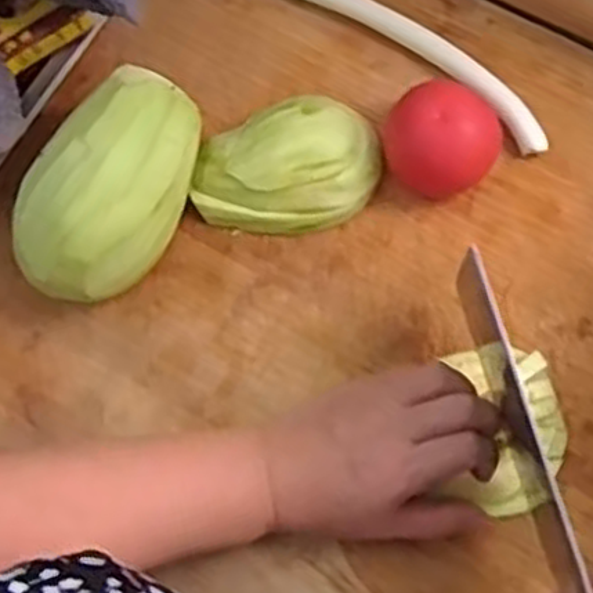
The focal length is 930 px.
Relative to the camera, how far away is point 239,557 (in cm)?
55.3

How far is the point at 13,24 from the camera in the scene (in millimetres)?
540

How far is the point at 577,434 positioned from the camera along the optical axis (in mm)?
547

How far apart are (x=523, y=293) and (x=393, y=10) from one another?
0.203m

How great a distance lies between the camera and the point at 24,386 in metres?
0.574

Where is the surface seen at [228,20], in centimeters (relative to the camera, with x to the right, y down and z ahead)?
(-4.6, -18.5, 60.4)

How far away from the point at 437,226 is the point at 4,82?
0.887 ft

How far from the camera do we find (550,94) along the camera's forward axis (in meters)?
0.577

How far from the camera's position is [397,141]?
0.545 metres

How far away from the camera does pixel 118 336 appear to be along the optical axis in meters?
0.574

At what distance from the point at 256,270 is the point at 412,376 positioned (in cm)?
12.6

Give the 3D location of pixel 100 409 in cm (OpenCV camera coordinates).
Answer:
(-11.5, 6.4, 56.7)

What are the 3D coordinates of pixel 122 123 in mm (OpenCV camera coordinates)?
(-96, -96, 505)

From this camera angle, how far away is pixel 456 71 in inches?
22.88

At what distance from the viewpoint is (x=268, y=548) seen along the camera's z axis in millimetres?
552
